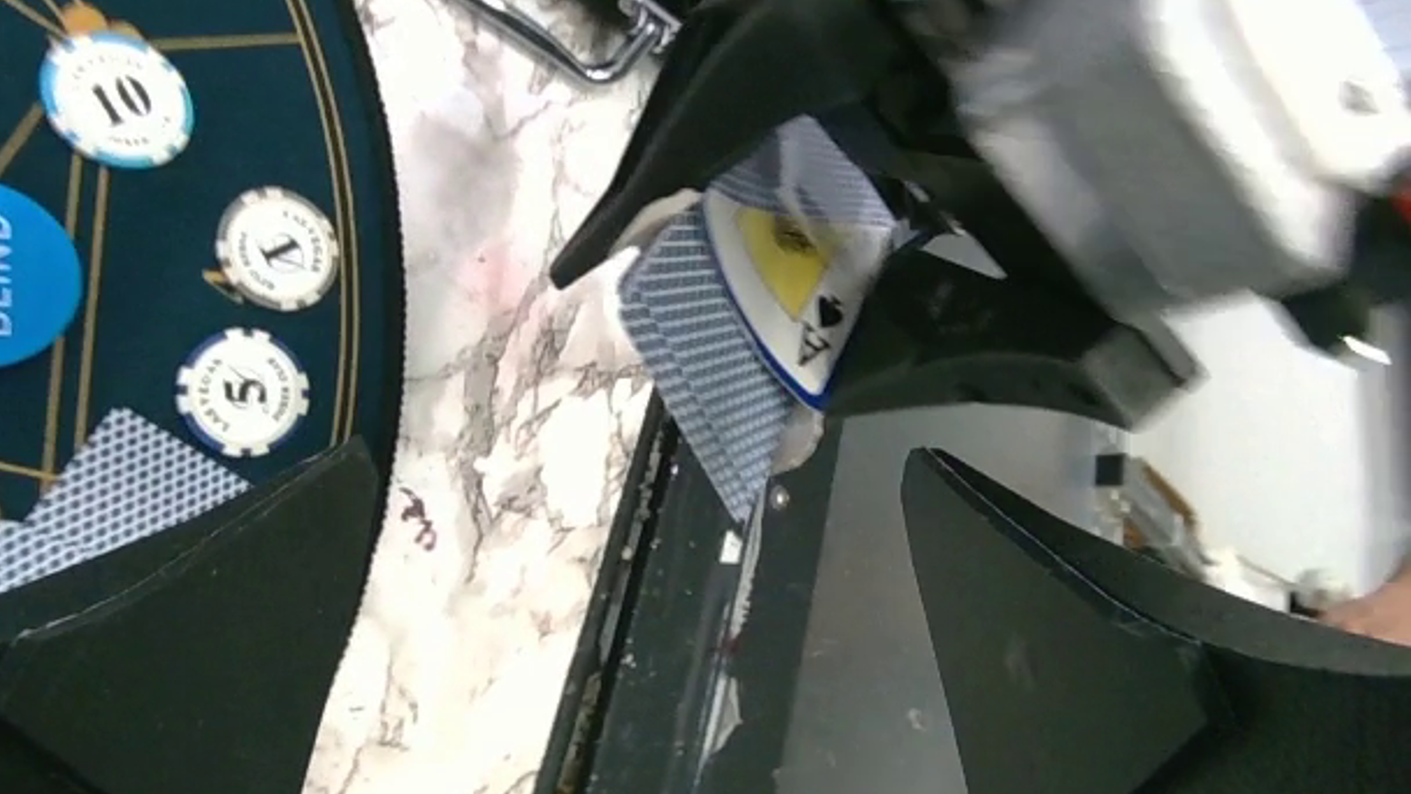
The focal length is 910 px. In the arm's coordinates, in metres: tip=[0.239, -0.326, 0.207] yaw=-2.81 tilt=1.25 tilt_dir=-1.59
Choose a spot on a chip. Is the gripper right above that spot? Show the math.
Chip: pixel (114, 96)
Going straight down, the gripper lands at: (211, 510)
Error right in the picture ≈ -0.045 m
Error up in the picture ≈ 0.118 m
Picture right, in the arm's axes = (cos(yaw), sin(yaw)) = (cos(-2.81), sin(-2.81)) = (-0.946, -0.326)
Picture up, in the arm's axes = (-sin(yaw), cos(yaw)) = (0.326, -0.946)
Move = error right × picture right + error up × picture up = -0.045 × (-0.946, -0.326) + 0.118 × (0.326, -0.946) = (0.081, -0.097) m
Target = tip + move = (0.239, -0.326) + (0.081, -0.097) = (0.320, -0.423) m
Length of the move = √(0.081² + (-0.097)²) = 0.126 m
Lined up (within 0.02 m)? 0.126 ≥ 0.02, so no
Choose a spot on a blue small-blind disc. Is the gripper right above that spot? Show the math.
Blue small-blind disc: pixel (1, 258)
Going straight down, the gripper lands at: (211, 510)
Error right in the picture ≈ -0.064 m
Error up in the picture ≈ 0.062 m
Picture right, in the arm's axes = (cos(yaw), sin(yaw)) = (cos(-2.81), sin(-2.81)) = (-0.946, -0.326)
Picture up, in the arm's axes = (-sin(yaw), cos(yaw)) = (0.326, -0.946)
Move = error right × picture right + error up × picture up = -0.064 × (-0.946, -0.326) + 0.062 × (0.326, -0.946) = (0.081, -0.038) m
Target = tip + move = (0.239, -0.326) + (0.081, -0.038) = (0.320, -0.364) m
Length of the move = √(0.081² + (-0.038)²) = 0.089 m
Lined up (within 0.02 m)? 0.089 ≥ 0.02, so no
